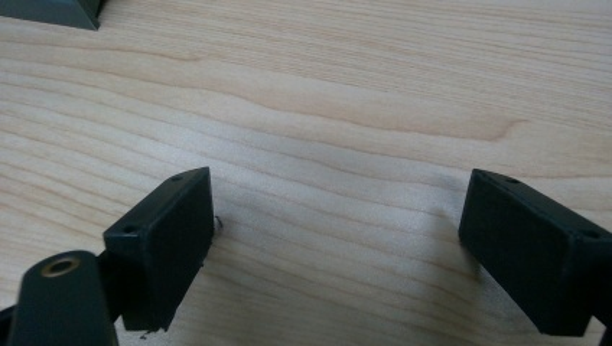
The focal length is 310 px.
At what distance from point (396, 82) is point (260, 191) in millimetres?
74

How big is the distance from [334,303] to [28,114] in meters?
0.14

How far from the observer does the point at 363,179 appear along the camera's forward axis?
11.3cm

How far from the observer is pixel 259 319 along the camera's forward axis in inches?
3.60

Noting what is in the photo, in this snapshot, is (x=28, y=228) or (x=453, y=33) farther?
(x=453, y=33)

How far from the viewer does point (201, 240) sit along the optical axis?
86 mm

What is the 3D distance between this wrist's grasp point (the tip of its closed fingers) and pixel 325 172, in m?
0.007

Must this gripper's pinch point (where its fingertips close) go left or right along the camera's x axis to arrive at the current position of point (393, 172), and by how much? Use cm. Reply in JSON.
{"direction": "right", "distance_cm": 2.3}

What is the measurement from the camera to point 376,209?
4.22 inches

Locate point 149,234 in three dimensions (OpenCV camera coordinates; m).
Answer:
(-0.030, 0.012, 0.061)

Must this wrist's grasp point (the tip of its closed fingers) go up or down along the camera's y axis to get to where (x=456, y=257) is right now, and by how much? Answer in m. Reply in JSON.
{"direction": "down", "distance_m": 0.020}

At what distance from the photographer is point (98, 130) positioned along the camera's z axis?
123 mm

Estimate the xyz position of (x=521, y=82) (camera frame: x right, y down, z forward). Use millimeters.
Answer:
(93, -39, 134)

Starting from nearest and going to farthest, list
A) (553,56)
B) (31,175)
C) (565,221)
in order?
1. (565,221)
2. (31,175)
3. (553,56)

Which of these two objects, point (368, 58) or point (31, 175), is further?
point (368, 58)

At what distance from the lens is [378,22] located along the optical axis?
152 mm

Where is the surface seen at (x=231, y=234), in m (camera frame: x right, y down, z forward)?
(-0.024, 0.020, 0.103)

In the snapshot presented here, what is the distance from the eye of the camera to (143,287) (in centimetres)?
6.2

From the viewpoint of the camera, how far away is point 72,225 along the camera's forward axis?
0.344 feet

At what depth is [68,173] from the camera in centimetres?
11.4

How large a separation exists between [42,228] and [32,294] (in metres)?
0.07

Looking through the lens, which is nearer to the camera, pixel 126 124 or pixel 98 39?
pixel 126 124

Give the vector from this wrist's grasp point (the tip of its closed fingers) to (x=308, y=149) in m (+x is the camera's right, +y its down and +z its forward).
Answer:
(-0.008, -0.015, 0.006)

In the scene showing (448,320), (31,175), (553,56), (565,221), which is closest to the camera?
(565,221)

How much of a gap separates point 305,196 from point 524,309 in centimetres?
6.7

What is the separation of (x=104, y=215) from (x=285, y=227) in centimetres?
6.2

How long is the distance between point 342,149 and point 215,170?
0.05 metres
